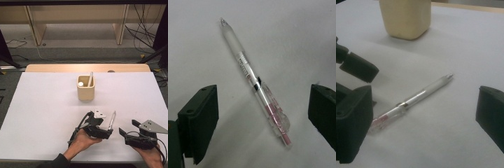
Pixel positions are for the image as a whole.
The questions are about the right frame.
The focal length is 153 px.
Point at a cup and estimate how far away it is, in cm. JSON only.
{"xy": [405, 17], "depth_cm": 27.9}
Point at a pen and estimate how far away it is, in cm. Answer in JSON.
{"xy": [416, 98], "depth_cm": 19.8}
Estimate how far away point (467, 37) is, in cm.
30.6
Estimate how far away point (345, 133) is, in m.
0.066
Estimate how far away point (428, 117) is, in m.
0.181
